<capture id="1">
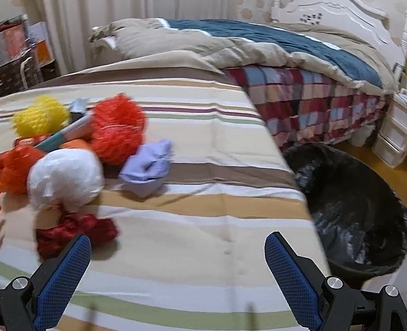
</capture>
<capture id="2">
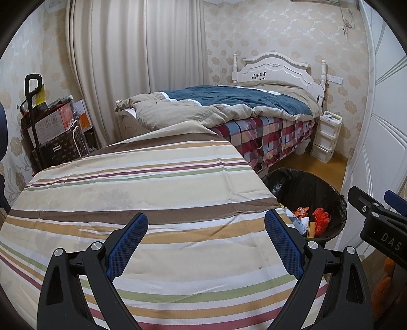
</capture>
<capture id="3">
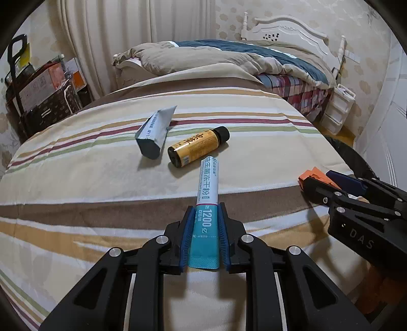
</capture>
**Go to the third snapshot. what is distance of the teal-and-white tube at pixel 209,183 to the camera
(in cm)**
Its depth is about 12.5 centimetres.

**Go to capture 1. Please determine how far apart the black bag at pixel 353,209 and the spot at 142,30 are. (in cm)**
Straight line: 85.8 centimetres.

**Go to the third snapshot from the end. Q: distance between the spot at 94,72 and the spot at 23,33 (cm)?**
It comes to 134.1 centimetres.

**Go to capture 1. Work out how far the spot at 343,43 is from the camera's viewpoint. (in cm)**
Estimated at 135.4 centimetres.

